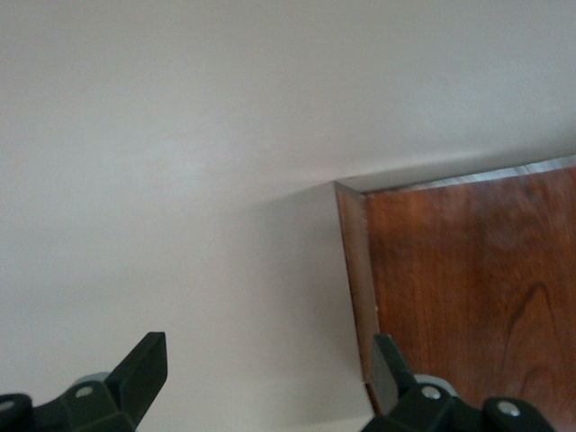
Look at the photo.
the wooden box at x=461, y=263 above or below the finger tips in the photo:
above
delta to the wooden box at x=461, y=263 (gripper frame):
right 17.3 centimetres, then up 0.6 centimetres, then forward 17.0 centimetres
